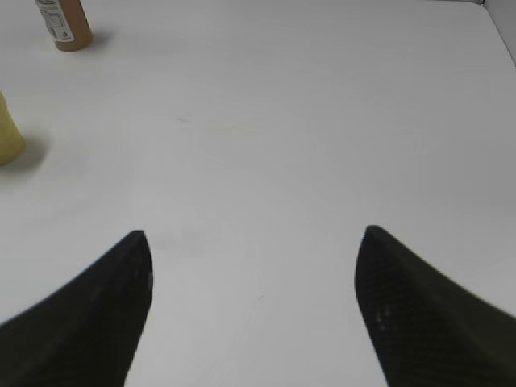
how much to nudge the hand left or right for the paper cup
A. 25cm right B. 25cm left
B
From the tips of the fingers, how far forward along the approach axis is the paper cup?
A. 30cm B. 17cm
A
